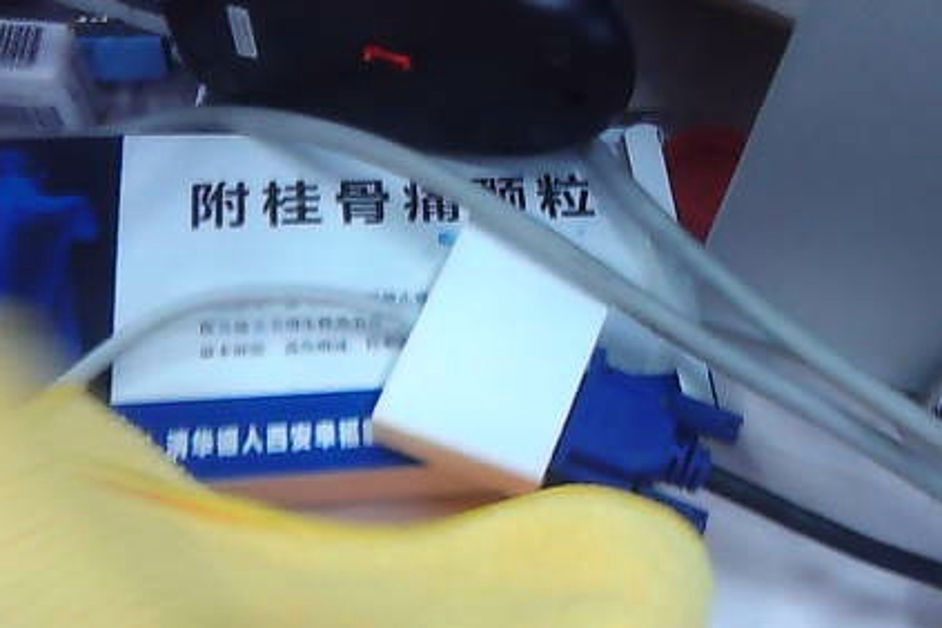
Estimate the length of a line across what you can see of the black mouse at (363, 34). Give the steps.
True size ≈ 11.0 cm
Edges: (170, 34), (629, 34)
Size in pixels = 629 − 170 = 459 px
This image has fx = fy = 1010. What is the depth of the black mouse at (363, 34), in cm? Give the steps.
Distance = focal length × true size / size in pixels = 1010 × 11.0 / 459 = 24.2 cm
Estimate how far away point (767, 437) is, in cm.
26.0
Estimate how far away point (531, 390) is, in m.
0.22
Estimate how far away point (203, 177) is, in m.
0.25
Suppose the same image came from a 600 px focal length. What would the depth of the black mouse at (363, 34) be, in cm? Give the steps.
Distance = focal length × true size / size in pixels = 600 × 11.0 / 459 = 14.4 cm
